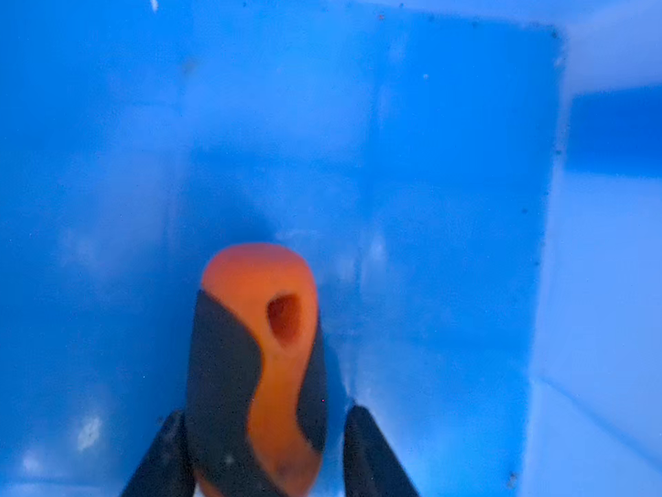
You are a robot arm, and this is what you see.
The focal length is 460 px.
Of the spot at (554, 232) and the screwdriver seen at (254, 348), the one in front from the camera's view is the screwdriver seen at (254, 348).
The camera is separated from the spot at (199, 443) by 8 centimeters.
The camera is separated from the spot at (220, 148) by 10 centimeters.
In camera coordinates, the spot at (478, 53) has a depth of 10 centimeters.
The distance from the camera to the spot at (232, 375) comes out to 8 centimeters.
Along the camera's viewing axis, the spot at (33, 104) is 9 centimeters out.
Along the camera's viewing axis, the spot at (395, 27) is 10 centimeters out.
